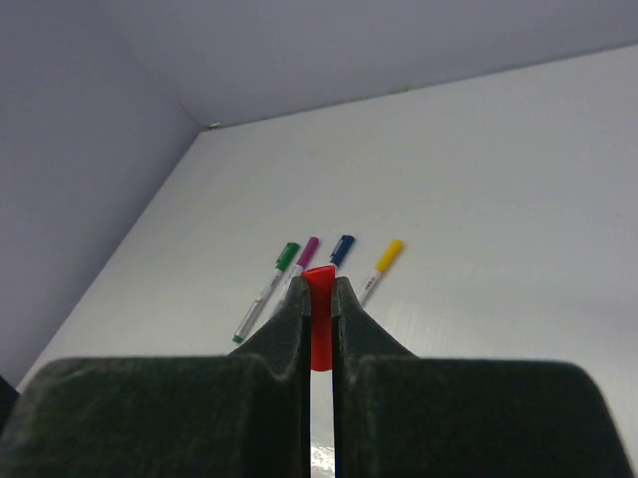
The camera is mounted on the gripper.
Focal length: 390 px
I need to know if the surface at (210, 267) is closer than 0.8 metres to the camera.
Yes

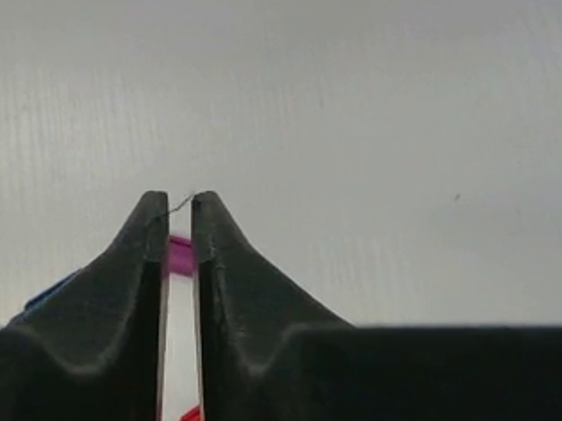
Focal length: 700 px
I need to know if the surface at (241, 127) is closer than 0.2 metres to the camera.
No

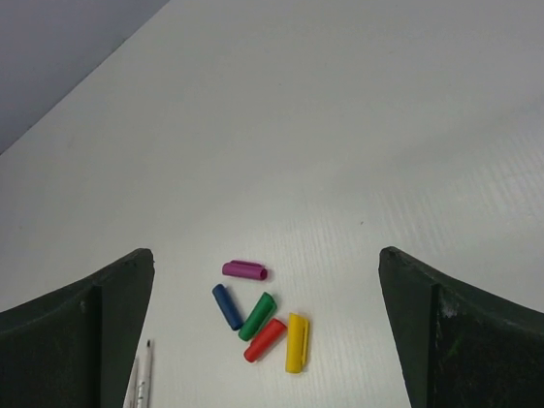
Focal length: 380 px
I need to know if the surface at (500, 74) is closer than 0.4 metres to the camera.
Yes

